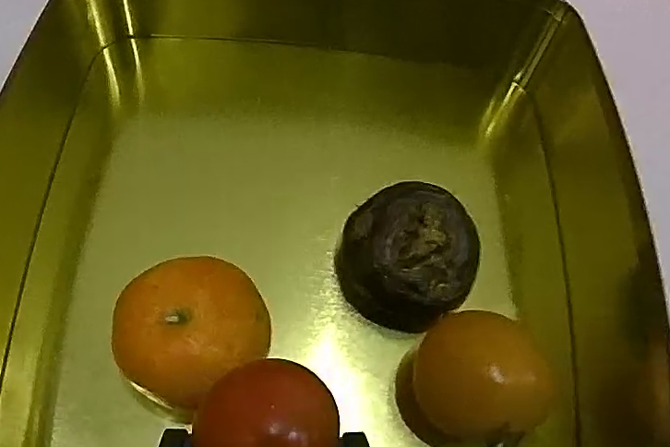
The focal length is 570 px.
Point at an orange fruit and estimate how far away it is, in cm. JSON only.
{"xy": [189, 320], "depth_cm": 13.1}
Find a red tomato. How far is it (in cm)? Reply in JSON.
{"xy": [266, 428], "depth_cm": 11.2}
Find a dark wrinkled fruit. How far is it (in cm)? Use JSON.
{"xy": [409, 245], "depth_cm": 14.8}
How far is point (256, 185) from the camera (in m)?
0.178
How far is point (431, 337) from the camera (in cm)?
14.2
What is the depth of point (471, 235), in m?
0.149
